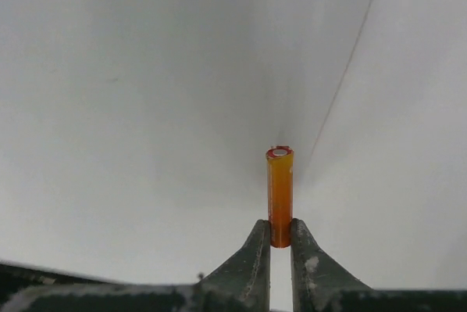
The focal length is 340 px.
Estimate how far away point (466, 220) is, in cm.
17.2
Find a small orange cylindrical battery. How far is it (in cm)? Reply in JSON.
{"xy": [281, 154], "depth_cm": 12.8}
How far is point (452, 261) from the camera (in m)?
0.184
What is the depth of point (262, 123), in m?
0.145
